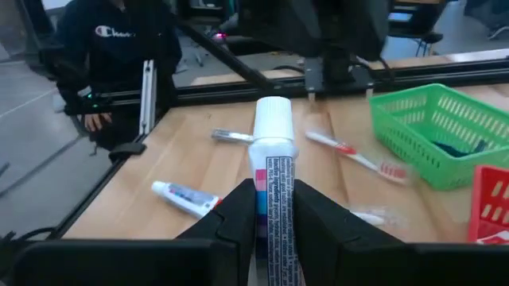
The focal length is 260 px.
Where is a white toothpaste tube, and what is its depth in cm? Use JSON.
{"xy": [195, 202], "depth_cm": 30.4}
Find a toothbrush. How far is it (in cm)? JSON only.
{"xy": [390, 170], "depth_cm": 30.9}
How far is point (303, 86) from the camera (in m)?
0.523
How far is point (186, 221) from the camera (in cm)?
29.7
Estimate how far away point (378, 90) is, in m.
0.490
